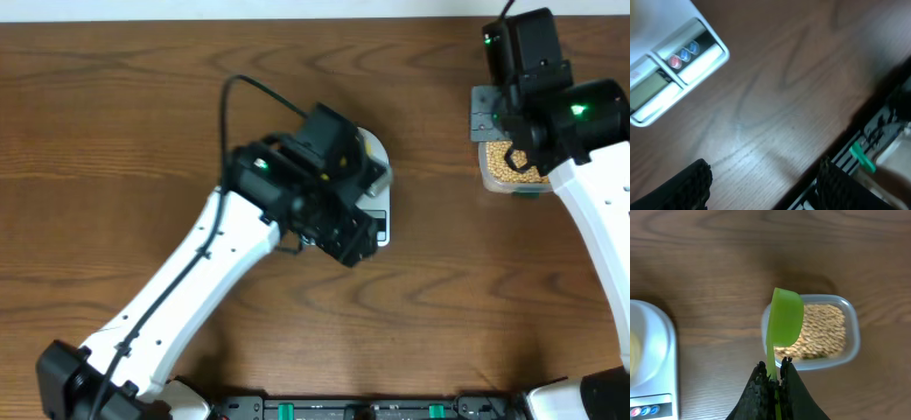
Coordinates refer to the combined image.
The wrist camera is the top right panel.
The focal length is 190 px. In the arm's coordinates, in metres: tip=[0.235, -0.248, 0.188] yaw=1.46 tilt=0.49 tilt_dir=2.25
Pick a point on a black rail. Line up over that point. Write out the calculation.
Black rail: pixel (905, 117)
Where the gripper would land: (717, 113)
Gap right in the picture ≈ 0.329 m
Gap up in the picture ≈ -0.014 m
Picture right, in the arm's axes = (cos(yaw), sin(yaw)) = (cos(1.46), sin(1.46)) = (0.111, 0.994)
Picture up, in the arm's axes = (-sin(yaw), cos(yaw)) = (-0.994, 0.111)
Move = gap right · picture right + gap up · picture up = 0.329 · (0.111, 0.994) + (-0.014) · (-0.994, 0.111) = (0.050, 0.325) m
New position = tip + move = (0.235, -0.248) + (0.050, 0.325) = (0.285, 0.077) m
Distance to move = √(0.050² + 0.325²) = 0.329 m
Already lined up (within 0.02 m)? 0.329 ≥ 0.02, so no
